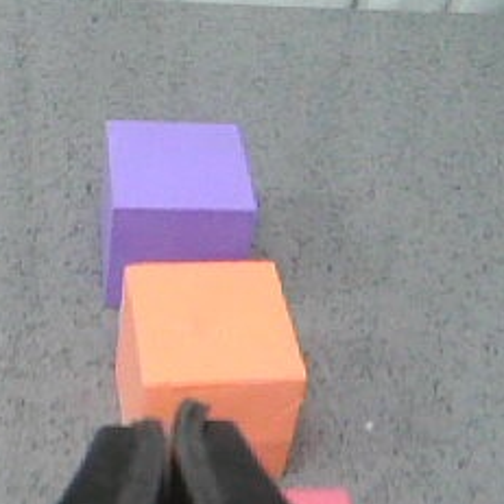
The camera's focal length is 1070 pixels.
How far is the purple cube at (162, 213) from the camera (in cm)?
44.1
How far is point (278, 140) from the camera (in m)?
0.576
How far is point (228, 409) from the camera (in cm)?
37.9
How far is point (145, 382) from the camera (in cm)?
36.8
